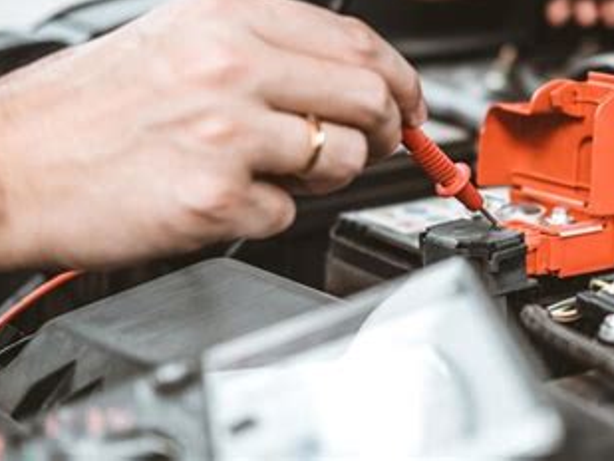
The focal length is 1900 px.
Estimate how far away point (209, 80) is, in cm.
69.2
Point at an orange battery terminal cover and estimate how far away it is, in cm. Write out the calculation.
Location: (567, 169)
Edge pixels: (559, 80), (575, 275)
Size in the image = sqrt((575 - 559)**2 + (275 - 80)**2) = 196 px
Real size ~ 8.2 cm
Depth = focal length * real size / size in the image = 1900 * 8.2 / 196 = 79.5 cm
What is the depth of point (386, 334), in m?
0.633
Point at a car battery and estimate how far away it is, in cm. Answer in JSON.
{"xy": [406, 227], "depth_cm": 82.9}
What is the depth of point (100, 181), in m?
0.711
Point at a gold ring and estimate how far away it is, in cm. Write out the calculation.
Location: (314, 142)
Edge pixels: (307, 173), (316, 118)
Size in the image = sqrt((316 - 307)**2 + (173 - 118)**2) = 56 px
Real size ~ 2.1 cm
Depth = focal length * real size / size in the image = 1900 * 2.1 / 56 = 71.2 cm
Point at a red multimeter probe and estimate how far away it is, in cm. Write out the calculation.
Location: (446, 171)
Edge pixels: (404, 128), (497, 225)
Size in the image = sqrt((497 - 404)**2 + (225 - 128)**2) = 134 px
Real size ~ 5.4 cm
Depth = focal length * real size / size in the image = 1900 * 5.4 / 134 = 76.6 cm
